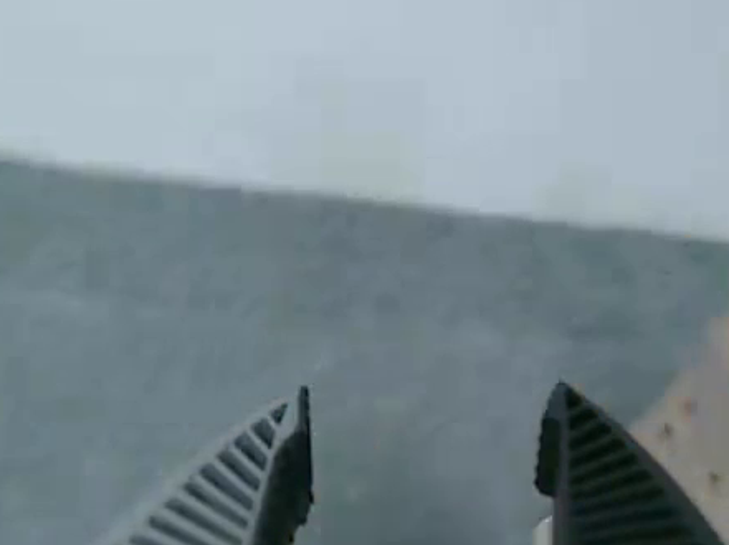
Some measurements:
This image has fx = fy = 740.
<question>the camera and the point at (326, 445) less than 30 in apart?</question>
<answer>Yep</answer>
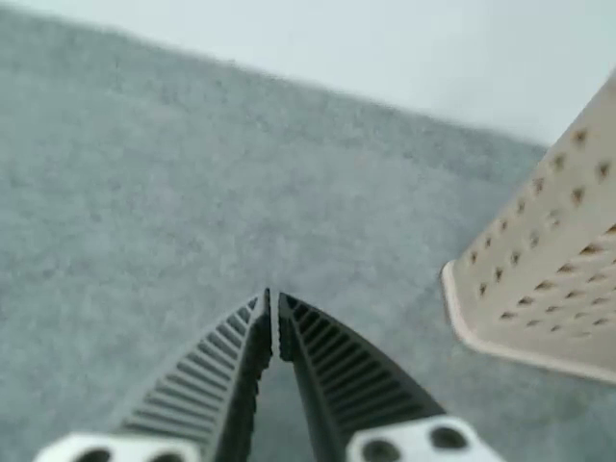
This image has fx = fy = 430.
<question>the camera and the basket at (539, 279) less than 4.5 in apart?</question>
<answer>Nope</answer>
